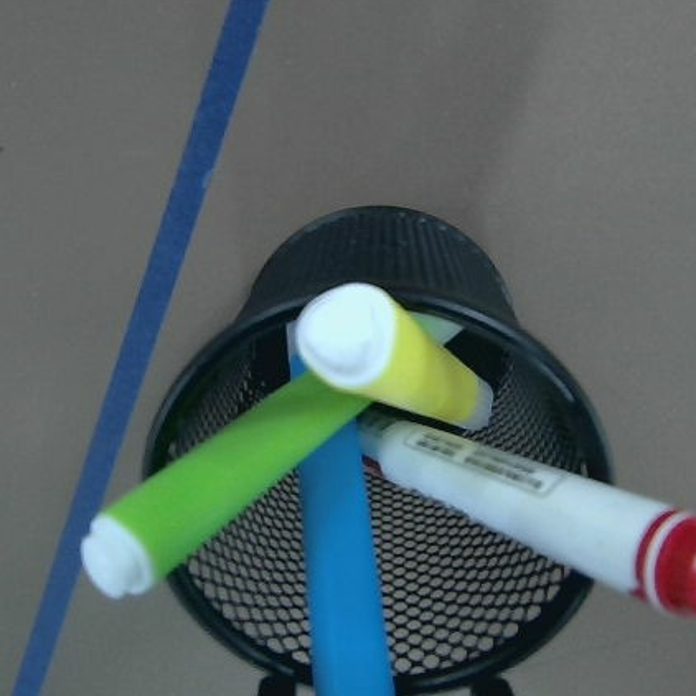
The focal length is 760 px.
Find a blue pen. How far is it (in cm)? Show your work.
Pixel: (348, 622)
Edges: (306, 570), (374, 562)
Size in pixels = √((374 - 306)² + (570 - 562)²) = 68 px
True size ≈ 1.4 cm
Depth = focal length × true size / size in pixels = 760 × 1.4 / 68 = 15.6 cm
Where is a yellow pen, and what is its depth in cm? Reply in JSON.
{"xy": [408, 365], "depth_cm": 12.3}
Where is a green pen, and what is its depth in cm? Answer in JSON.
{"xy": [226, 489], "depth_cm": 13.7}
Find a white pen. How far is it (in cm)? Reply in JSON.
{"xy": [515, 489], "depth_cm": 13.5}
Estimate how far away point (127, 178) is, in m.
0.225
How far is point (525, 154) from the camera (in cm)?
21.4
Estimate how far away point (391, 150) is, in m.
0.216
